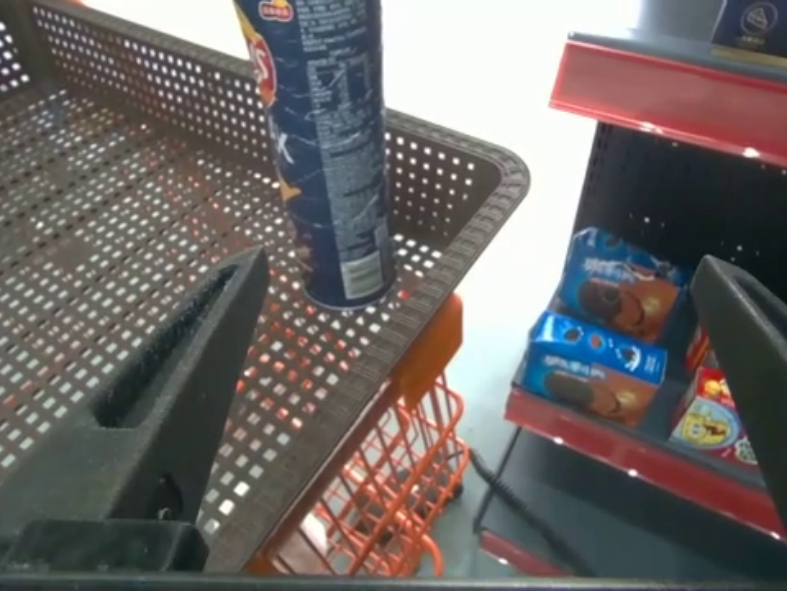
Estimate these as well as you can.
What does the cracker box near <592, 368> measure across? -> 5.5 inches
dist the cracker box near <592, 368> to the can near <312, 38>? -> 18.1 inches
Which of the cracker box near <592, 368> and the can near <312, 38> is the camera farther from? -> The cracker box
